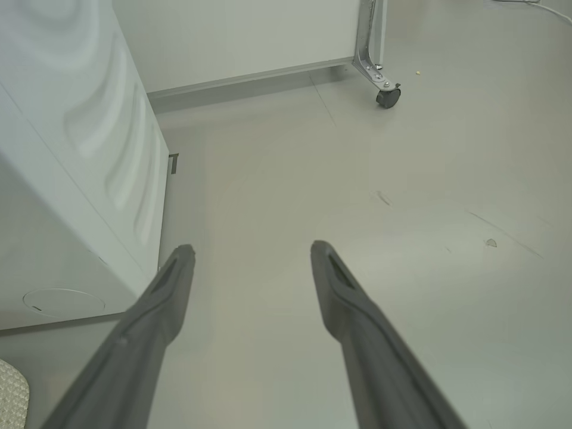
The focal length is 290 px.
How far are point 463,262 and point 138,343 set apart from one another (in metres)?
0.57

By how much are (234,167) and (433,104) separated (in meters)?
0.56

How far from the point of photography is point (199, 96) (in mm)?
942

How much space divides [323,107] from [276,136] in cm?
17.9

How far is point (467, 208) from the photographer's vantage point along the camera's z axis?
59.8 centimetres

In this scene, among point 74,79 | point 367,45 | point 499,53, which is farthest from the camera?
point 499,53

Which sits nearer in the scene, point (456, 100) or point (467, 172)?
point (467, 172)

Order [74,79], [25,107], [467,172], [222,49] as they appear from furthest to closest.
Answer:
[222,49] > [467,172] > [74,79] > [25,107]

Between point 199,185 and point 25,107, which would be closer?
point 25,107

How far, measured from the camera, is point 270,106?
2.856ft

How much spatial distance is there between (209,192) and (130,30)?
17.72 inches

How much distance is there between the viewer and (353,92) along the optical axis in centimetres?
89.3

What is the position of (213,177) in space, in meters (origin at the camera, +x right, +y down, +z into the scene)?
(-0.172, -0.086, 0.686)

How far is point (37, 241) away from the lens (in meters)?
0.28

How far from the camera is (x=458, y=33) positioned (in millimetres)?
1111

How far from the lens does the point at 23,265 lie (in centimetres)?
31.1

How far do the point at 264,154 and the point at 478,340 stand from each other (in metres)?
0.54

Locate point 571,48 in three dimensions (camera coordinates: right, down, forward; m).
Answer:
(0.918, -0.534, 0.995)

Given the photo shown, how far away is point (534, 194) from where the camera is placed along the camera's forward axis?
0.61 m

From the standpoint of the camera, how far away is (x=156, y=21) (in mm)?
680

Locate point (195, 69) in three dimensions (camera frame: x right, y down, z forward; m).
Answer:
(-0.246, -0.398, 0.786)

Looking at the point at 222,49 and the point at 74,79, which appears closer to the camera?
the point at 74,79

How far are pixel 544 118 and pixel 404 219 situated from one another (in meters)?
0.50
